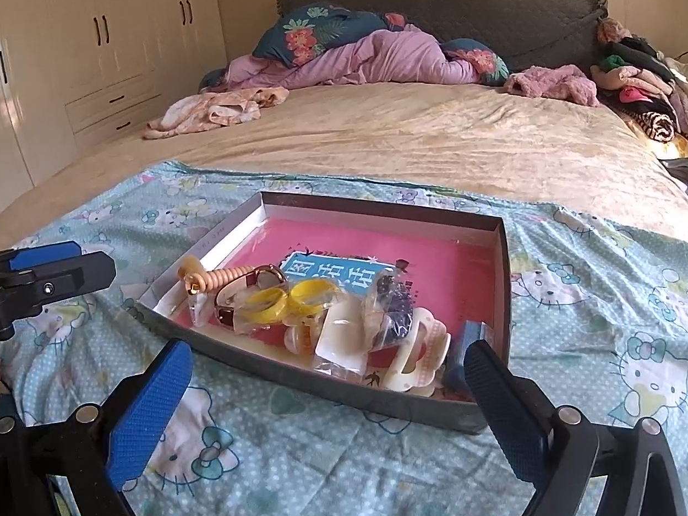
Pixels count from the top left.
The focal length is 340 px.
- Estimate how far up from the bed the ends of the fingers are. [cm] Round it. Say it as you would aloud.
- Twelve centimetres
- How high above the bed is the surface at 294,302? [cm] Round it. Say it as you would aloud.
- Five centimetres
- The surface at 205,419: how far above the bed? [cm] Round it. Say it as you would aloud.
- Zero centimetres
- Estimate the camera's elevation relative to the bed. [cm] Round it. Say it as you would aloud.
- Twenty-two centimetres
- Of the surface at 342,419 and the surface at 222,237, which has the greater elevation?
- The surface at 222,237
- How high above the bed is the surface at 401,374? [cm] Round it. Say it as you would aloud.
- Three centimetres
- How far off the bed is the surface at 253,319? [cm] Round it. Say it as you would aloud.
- Five centimetres
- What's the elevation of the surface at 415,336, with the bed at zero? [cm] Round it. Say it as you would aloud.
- Three centimetres
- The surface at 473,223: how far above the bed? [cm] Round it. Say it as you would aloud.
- Three centimetres
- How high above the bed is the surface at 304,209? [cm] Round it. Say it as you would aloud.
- Two centimetres
